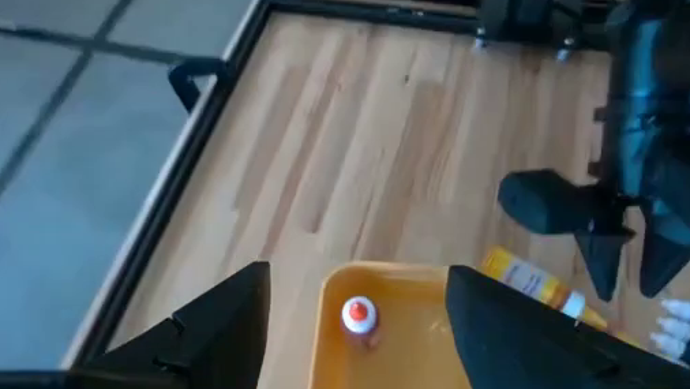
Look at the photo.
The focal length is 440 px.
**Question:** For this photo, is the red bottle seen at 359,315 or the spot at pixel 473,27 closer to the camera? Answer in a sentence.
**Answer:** Between the red bottle seen at 359,315 and the spot at pixel 473,27, the one that comes first in depth is the red bottle seen at 359,315.

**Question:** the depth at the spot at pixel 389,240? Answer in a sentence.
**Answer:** The camera is separated from the spot at pixel 389,240 by 490mm.

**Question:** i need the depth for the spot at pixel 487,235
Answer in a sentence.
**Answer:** Judging by eye, the spot at pixel 487,235 is 481mm from the camera.

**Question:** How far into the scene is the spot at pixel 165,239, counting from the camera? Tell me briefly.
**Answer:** The depth of the spot at pixel 165,239 is 519mm.

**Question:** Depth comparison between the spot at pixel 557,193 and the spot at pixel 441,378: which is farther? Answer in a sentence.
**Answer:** Of the spot at pixel 557,193 and the spot at pixel 441,378, the more remote from the camera is the spot at pixel 441,378.

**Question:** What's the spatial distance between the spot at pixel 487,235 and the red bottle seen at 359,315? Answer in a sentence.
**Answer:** A straight line from the spot at pixel 487,235 to the red bottle seen at 359,315 would be 197mm long.

